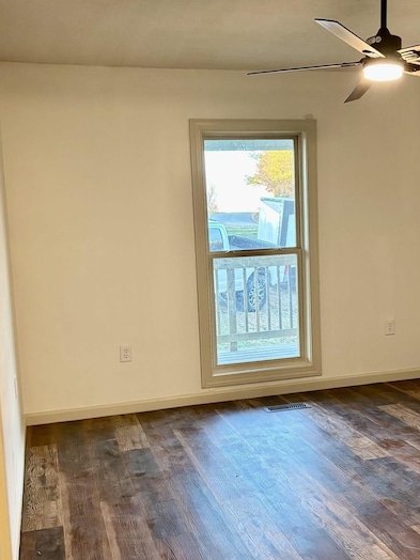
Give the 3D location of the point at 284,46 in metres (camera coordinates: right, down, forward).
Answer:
(0.48, -1.48, 4.18)

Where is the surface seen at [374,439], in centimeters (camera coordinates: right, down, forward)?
(102, 99, 397)

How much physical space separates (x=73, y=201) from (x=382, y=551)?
307cm

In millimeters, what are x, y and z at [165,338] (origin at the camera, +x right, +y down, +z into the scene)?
(-328, 432, 4850)

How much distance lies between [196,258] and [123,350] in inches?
33.6

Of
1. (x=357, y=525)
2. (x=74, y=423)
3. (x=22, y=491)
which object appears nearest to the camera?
(x=357, y=525)

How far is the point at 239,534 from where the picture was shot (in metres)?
2.89

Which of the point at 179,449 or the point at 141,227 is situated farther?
the point at 141,227

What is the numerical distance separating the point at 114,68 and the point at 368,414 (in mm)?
2969

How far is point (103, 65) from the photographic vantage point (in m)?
4.59

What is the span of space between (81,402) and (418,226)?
2982 millimetres

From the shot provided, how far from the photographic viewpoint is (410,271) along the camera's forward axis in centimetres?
529

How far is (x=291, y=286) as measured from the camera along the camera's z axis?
517cm

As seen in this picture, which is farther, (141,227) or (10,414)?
(141,227)

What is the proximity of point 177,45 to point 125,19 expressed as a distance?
609mm

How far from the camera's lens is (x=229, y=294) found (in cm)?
504

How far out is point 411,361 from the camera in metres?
5.37

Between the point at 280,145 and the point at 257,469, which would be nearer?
the point at 257,469

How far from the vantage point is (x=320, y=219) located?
5.06 m

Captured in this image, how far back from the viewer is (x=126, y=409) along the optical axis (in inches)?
189

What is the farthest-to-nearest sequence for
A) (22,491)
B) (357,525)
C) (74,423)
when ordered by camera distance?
1. (74,423)
2. (22,491)
3. (357,525)

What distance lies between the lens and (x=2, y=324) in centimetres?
307

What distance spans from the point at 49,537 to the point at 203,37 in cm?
285
